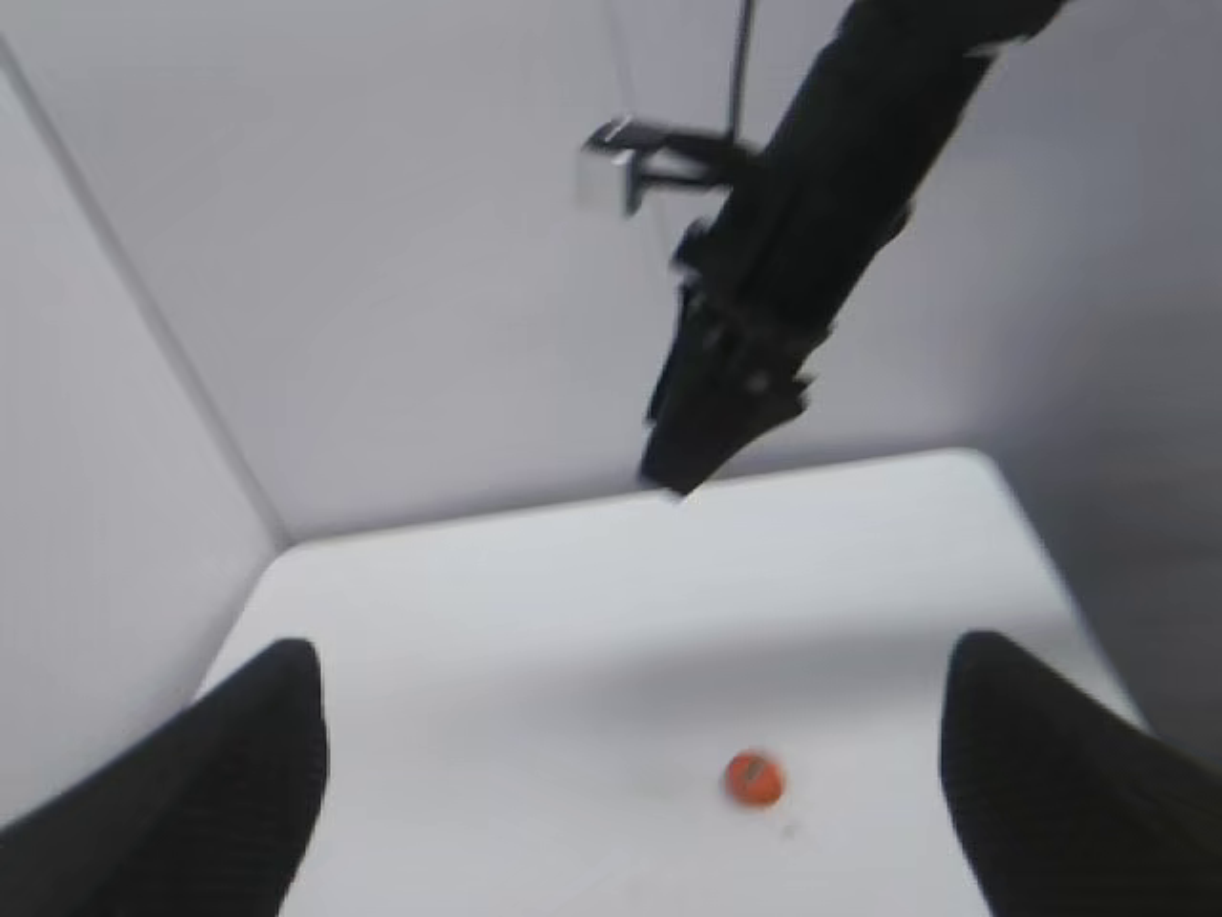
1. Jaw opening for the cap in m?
0.032 m, roughly.
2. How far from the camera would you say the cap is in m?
0.489 m or so.
